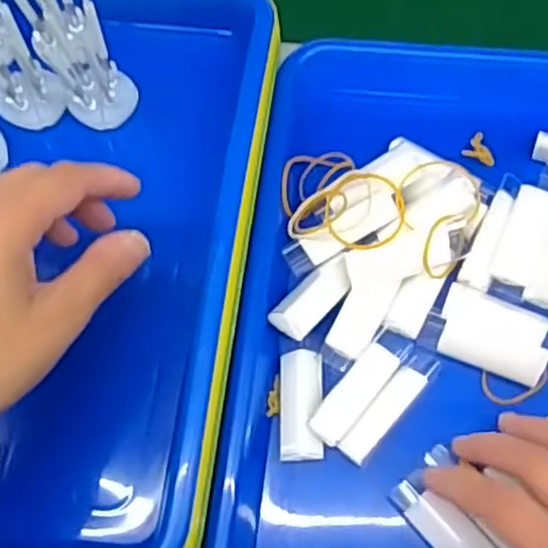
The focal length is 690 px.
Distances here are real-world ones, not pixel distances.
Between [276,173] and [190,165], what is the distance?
80mm

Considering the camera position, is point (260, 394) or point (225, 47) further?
point (225, 47)

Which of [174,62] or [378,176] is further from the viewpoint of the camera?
[174,62]

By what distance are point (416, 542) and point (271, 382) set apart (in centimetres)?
10.7

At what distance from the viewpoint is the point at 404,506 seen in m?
0.327

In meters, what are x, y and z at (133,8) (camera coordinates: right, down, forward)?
(-0.079, -0.151, 0.413)

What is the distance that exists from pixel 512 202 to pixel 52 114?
26.1 cm

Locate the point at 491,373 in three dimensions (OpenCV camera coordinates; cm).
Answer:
(11.5, 5.3, 35.2)

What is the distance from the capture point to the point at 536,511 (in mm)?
264

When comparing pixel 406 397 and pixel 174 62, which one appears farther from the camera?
pixel 174 62

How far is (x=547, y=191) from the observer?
15.17 inches

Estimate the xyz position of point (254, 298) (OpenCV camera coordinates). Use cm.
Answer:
(-1.0, 1.3, 35.8)

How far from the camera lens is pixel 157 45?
1.399ft

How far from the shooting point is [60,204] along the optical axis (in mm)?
294

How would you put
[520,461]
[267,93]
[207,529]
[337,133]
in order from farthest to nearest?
[337,133] → [267,93] → [207,529] → [520,461]

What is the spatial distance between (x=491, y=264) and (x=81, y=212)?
21.2 cm

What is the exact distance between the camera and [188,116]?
17.36 inches

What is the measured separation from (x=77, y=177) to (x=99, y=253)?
0.109 feet

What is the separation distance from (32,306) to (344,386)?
15.0 cm

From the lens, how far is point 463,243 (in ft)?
1.212

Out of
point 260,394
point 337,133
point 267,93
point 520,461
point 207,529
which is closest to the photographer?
point 520,461

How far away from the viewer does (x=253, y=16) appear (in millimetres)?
398

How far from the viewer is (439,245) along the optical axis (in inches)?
13.85
